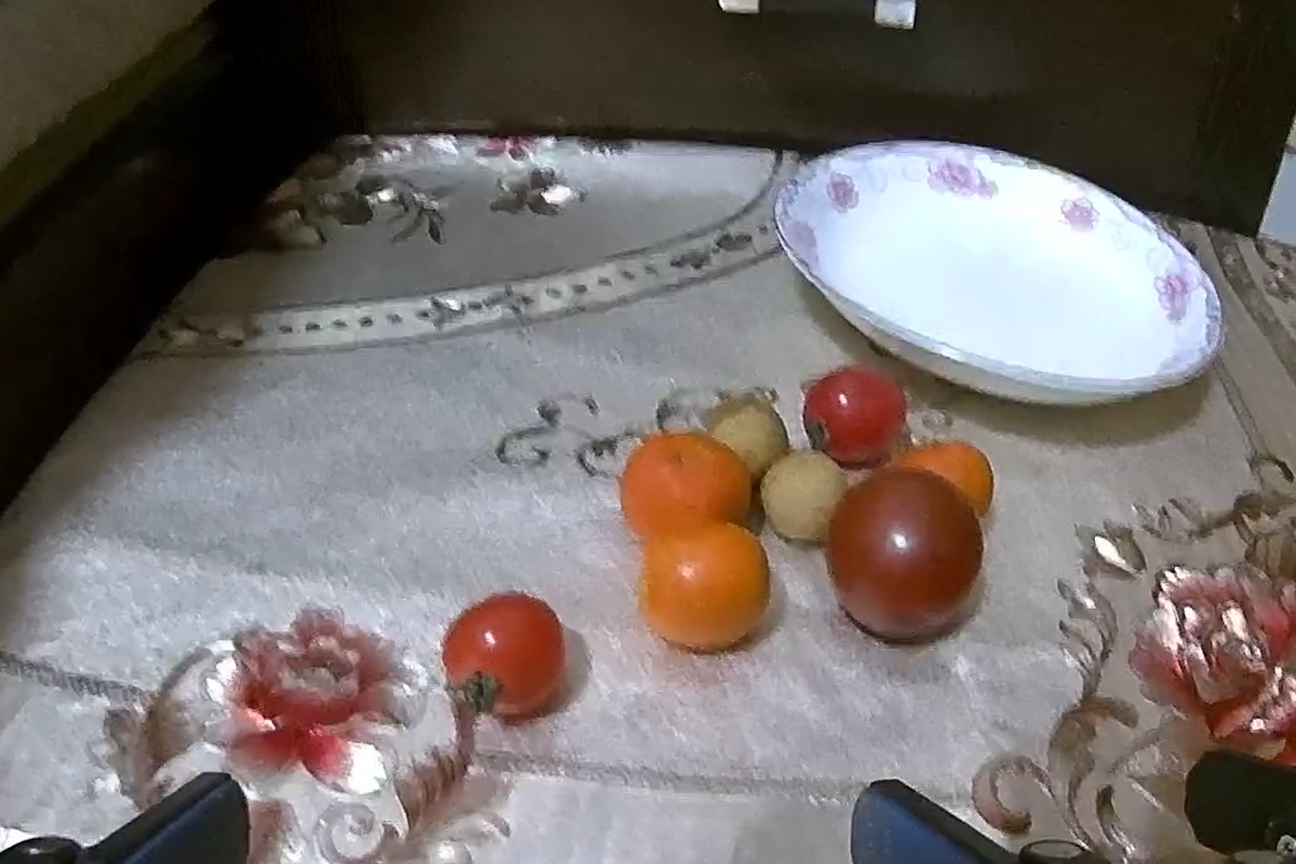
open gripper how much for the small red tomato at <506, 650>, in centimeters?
About 2.7 centimeters across.
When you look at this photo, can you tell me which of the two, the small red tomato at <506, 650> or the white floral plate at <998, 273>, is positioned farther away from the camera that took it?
The farther one is the white floral plate.
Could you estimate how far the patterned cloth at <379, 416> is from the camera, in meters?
Its depth is about 0.298 meters.
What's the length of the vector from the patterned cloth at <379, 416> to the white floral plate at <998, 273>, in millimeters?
Around 249 millimeters.
